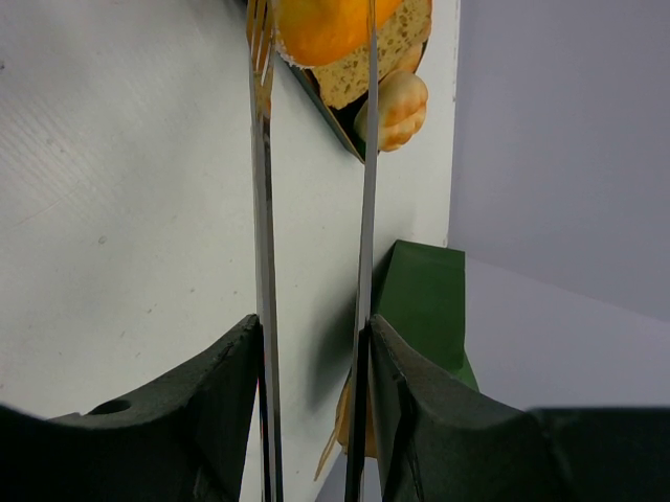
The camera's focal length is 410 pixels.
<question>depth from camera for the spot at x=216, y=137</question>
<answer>266 millimeters</answer>
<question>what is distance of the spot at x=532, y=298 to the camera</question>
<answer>984 millimeters</answer>
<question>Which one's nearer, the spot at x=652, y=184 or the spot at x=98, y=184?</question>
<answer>The spot at x=98, y=184</answer>
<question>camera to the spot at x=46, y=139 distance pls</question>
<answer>181 millimeters</answer>
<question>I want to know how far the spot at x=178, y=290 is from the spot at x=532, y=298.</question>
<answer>910 millimeters</answer>
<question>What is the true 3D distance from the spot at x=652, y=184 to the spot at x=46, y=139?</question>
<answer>794 millimeters</answer>
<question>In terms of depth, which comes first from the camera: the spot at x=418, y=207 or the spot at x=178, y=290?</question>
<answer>The spot at x=178, y=290</answer>
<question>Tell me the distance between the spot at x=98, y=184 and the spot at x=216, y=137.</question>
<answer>82 millimeters</answer>
